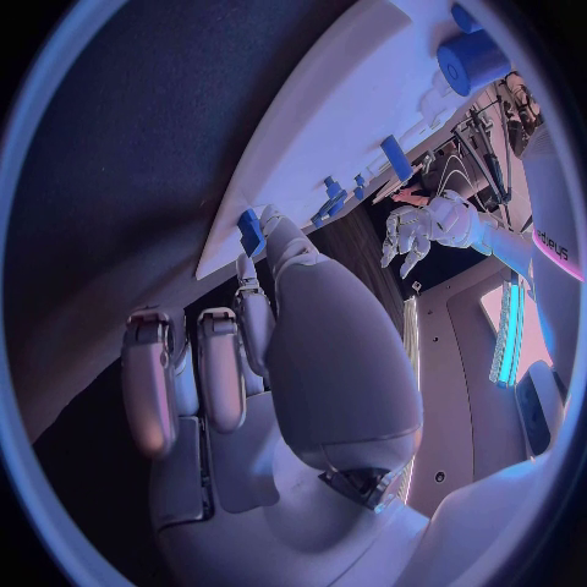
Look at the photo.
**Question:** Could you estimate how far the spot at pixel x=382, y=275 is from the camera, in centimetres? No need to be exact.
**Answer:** Approx. 198 cm.

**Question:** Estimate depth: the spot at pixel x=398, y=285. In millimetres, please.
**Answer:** Approx. 2676 mm.

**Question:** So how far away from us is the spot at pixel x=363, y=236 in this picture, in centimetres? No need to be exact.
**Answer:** Approx. 186 cm.

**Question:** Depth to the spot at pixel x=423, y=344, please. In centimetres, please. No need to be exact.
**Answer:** Approx. 187 cm.

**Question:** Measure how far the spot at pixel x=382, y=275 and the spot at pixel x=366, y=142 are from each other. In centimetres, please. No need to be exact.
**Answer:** Approx. 222 cm.

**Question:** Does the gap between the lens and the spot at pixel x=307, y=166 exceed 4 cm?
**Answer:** Yep.

